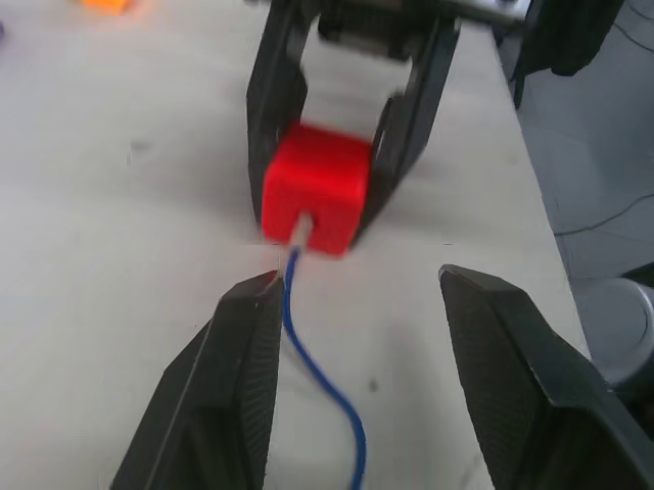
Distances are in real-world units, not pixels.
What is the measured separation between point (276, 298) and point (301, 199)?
0.146ft

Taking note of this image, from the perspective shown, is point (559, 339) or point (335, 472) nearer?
point (559, 339)

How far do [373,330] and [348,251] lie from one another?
30mm

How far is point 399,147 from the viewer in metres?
0.124

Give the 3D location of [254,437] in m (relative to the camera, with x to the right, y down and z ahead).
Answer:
(-0.012, 0.032, 0.065)

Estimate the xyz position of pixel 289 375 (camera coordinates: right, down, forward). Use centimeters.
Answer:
(-1.1, 3.7, 11.3)

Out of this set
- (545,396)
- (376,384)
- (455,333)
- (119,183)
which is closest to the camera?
(545,396)

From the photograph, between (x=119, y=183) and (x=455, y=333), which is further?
(x=119, y=183)

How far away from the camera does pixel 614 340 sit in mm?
282

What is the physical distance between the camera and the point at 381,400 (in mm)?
112

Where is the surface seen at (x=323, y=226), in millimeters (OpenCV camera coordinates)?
(-1, -5, 128)

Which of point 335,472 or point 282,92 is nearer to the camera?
point 335,472

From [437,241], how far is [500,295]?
75mm

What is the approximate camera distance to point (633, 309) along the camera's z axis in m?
0.284

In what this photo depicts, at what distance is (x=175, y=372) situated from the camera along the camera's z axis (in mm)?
65

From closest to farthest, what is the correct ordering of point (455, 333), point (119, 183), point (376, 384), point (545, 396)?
1. point (545, 396)
2. point (455, 333)
3. point (376, 384)
4. point (119, 183)

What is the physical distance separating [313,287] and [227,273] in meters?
0.028

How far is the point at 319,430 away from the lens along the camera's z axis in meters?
0.105

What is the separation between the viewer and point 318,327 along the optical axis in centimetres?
12.3

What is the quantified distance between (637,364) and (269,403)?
11.78 inches

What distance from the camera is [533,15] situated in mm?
110

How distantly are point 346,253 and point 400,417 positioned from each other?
55 millimetres

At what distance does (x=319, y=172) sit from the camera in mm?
121
